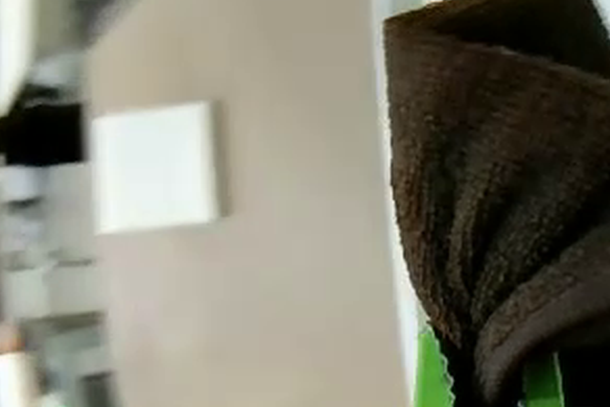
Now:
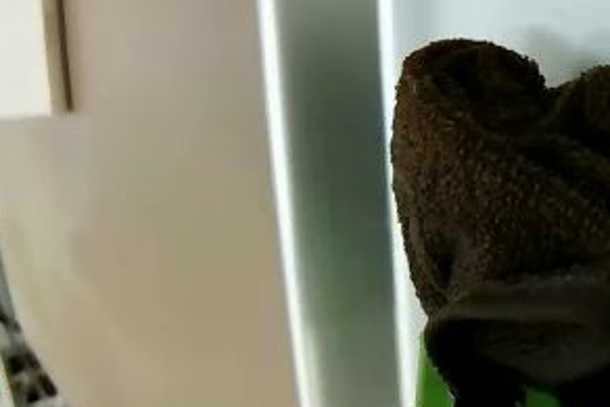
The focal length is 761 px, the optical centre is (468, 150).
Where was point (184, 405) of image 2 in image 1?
[317, 388]
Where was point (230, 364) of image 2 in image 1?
[358, 320]
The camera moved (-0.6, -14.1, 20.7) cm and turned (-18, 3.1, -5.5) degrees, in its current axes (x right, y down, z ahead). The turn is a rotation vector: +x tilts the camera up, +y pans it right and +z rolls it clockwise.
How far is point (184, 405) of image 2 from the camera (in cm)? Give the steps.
Match in image 1: (317, 388)
Lens distortion: too large to triangulate
Depth ≈ 35.6 cm
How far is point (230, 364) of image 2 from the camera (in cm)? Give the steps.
Match in image 1: (358, 320)
Lens distortion: too large to triangulate
Depth ≈ 29.3 cm
